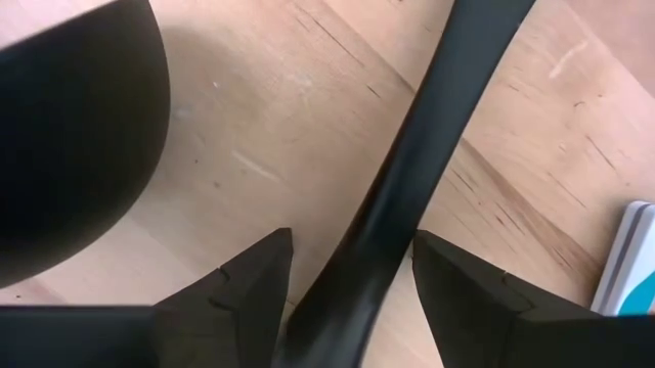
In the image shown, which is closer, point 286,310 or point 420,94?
point 420,94

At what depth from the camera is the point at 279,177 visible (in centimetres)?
10.8

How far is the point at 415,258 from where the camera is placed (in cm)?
10.4

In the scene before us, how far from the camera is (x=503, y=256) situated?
11.1cm

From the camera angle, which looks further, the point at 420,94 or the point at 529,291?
the point at 420,94

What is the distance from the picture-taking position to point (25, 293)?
0.120 meters

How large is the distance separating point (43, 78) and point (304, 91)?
0.226 ft

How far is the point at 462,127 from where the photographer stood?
0.321ft

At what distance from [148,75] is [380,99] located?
0.064 meters

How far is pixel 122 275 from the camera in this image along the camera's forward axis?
0.117 meters

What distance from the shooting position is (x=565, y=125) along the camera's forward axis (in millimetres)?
102

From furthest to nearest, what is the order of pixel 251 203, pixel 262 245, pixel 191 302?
pixel 251 203 → pixel 262 245 → pixel 191 302

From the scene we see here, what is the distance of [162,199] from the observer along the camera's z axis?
11.1 cm

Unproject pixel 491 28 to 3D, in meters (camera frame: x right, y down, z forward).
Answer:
(0.046, -0.044, 0.092)

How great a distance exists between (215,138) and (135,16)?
1.88 inches

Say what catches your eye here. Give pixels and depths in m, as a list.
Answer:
- black ladle handle (410, 194): 0.099 m

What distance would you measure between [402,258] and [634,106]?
84mm

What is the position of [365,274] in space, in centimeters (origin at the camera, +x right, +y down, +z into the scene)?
(1.3, 2.7, 10.2)
